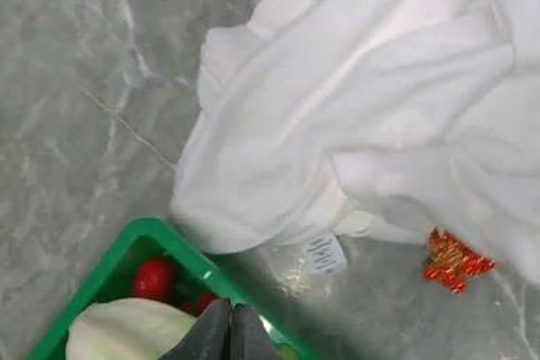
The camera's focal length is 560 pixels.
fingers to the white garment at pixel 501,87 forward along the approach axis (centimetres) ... 21.7
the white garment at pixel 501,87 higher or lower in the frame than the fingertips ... higher
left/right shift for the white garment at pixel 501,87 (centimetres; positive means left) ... -15.6
